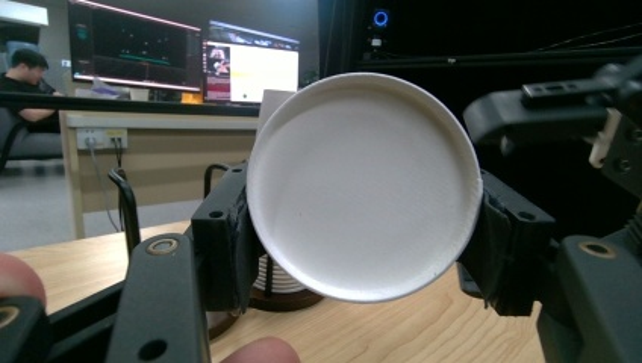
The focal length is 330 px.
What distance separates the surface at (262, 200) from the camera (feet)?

0.3

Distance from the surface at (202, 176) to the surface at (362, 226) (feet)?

5.4

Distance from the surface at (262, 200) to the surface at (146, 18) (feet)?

6.3

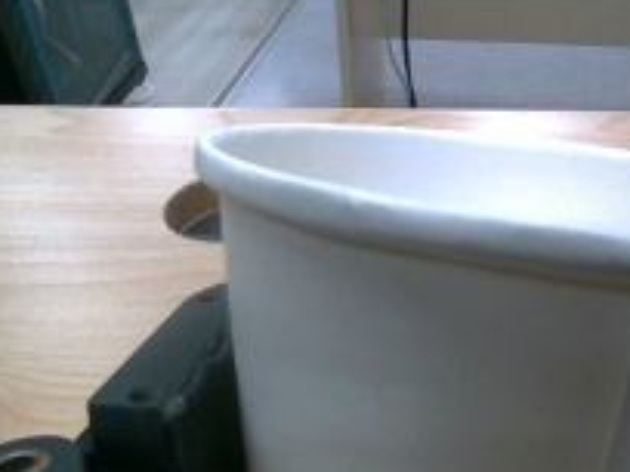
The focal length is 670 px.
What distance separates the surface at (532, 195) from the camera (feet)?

0.4

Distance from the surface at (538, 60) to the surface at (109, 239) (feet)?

7.0

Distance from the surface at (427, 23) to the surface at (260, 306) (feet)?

4.4

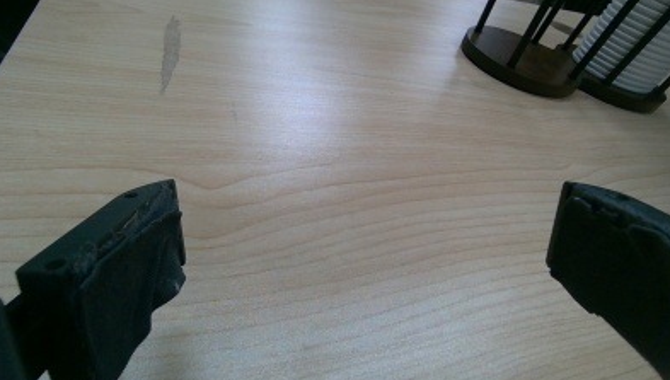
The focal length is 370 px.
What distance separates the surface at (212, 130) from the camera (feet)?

0.6

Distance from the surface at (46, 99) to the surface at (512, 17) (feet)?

1.6

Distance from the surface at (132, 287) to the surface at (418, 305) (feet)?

0.3

